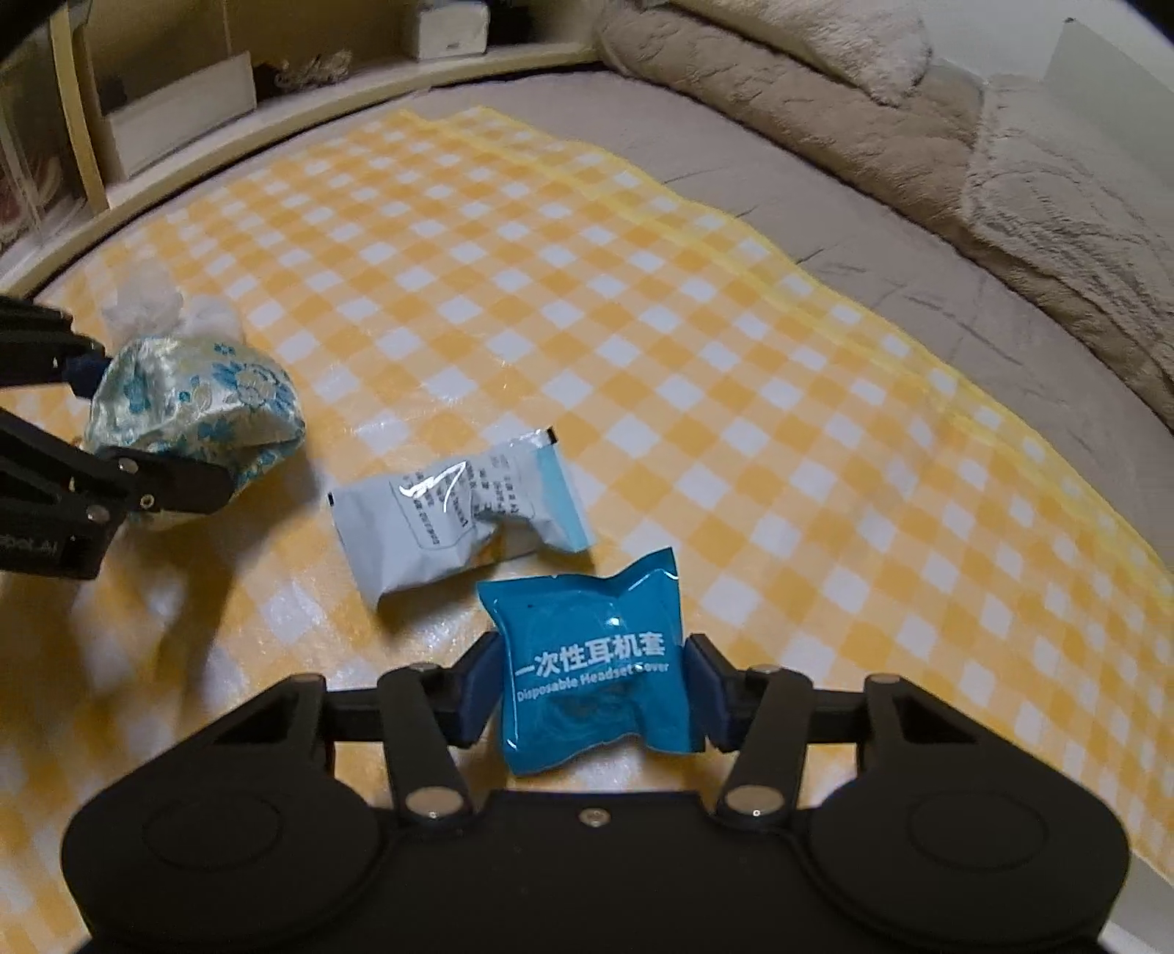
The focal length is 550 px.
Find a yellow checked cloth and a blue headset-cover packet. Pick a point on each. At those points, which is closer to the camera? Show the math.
Yellow checked cloth: at (470, 279), depth ≈ 28.9 cm
Blue headset-cover packet: at (593, 650), depth ≈ 13.4 cm
Compare the depths: 13.4 < 28.9
Closer: blue headset-cover packet
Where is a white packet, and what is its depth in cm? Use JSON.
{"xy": [438, 521], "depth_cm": 18.9}
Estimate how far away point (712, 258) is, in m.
0.332
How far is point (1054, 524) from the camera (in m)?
0.245
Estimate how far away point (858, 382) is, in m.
0.286
